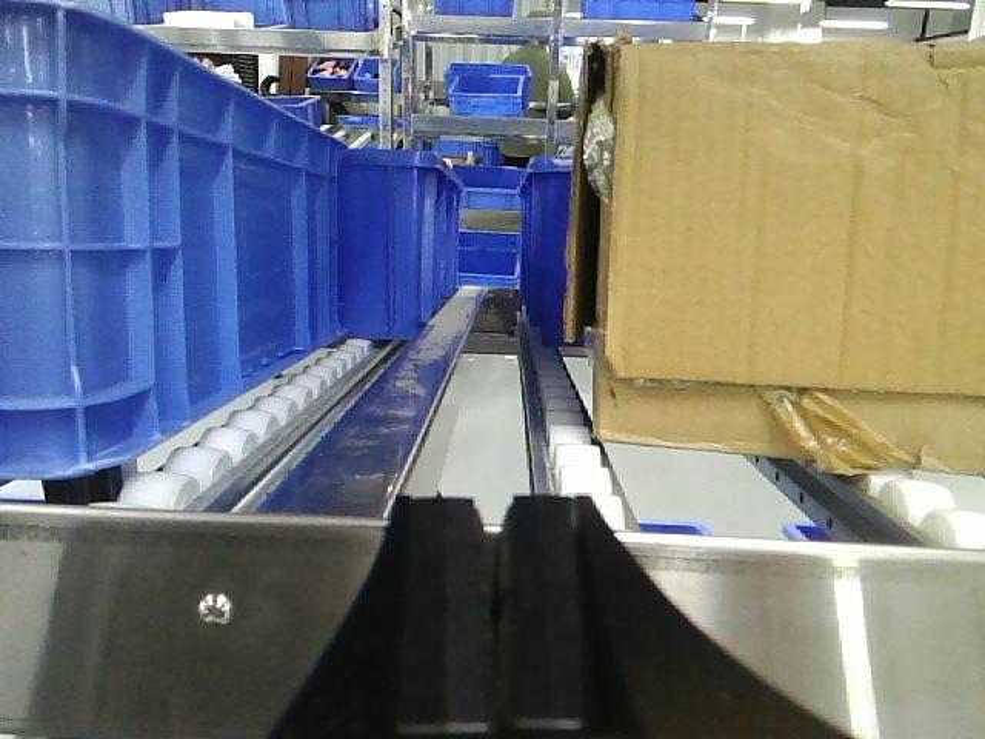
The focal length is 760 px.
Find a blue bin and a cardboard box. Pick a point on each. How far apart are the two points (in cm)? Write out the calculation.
Blue bin: pixel (170, 200), depth: about 31.8 cm
Cardboard box: pixel (785, 242), depth: about 34.1 cm
Gap across the image: about 26.6 cm
Depth gap = 34.1 - 31.8 = 2.3 cm
Distance = sqrt(gap across the image^2 + depth gap^2) = sqrt(26.6^2 + 2.3^2) = 26.7 cm
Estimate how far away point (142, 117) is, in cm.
29.0
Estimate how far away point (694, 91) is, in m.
0.341
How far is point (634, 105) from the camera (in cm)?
34.5
